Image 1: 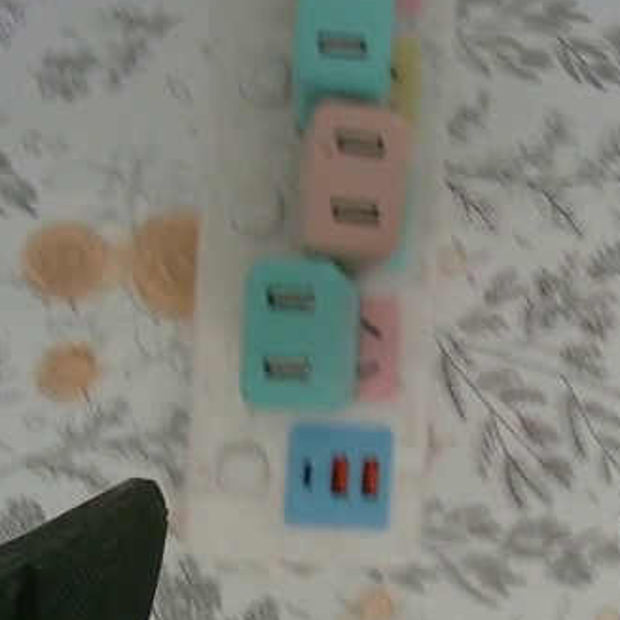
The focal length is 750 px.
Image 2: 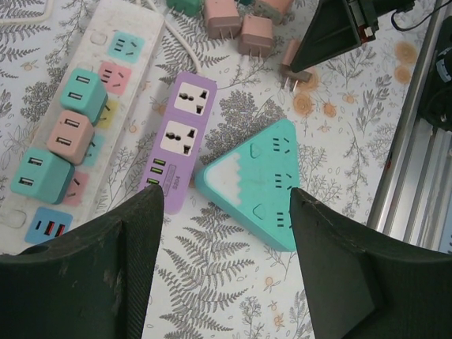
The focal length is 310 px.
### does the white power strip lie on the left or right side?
left

